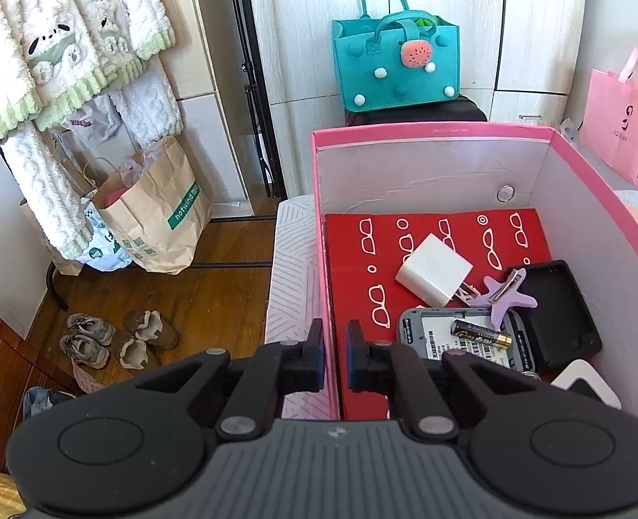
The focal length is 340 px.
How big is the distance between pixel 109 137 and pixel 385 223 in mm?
1217

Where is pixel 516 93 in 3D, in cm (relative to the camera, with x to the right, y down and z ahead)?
(67.5, -56.6, 90.1)

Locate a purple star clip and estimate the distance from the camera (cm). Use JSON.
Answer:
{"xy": [508, 292], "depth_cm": 21.5}

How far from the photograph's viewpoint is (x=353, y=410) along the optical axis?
0.585ft

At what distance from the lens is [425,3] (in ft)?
2.265

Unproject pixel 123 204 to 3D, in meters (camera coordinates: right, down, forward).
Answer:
(-0.538, -0.145, 0.800)

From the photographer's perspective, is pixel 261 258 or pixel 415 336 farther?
pixel 261 258

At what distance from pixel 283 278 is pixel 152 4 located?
858 millimetres

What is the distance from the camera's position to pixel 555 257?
24.8 cm

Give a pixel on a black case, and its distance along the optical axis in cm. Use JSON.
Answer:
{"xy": [556, 305], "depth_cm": 21.3}

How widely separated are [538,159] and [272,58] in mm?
799

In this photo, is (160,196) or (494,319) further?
(160,196)

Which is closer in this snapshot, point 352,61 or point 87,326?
point 352,61

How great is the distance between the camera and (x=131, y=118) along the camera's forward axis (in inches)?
34.19

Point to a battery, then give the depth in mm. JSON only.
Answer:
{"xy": [481, 333], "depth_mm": 199}

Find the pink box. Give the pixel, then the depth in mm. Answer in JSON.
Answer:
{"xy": [429, 131], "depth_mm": 232}

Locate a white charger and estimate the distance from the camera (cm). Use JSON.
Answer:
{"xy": [434, 269], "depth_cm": 22.8}

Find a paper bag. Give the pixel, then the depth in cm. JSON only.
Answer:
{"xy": [159, 223], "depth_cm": 89.7}

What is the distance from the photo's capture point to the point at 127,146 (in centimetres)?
107.0

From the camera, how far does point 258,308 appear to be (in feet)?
3.523

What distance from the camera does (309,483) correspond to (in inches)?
1.82

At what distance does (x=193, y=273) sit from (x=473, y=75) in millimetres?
1197

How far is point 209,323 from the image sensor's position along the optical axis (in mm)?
1059
